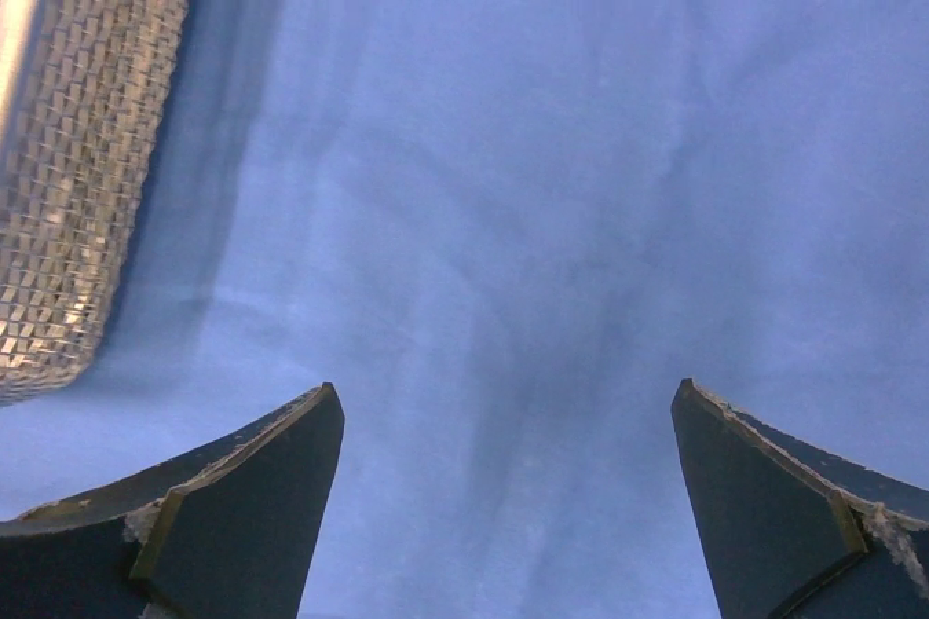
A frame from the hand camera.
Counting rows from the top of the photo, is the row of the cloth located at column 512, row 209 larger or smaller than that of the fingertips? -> smaller
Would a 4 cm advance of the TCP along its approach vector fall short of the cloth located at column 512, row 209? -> yes
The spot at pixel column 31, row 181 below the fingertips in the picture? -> no
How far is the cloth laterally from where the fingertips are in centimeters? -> 0.2 cm to the right
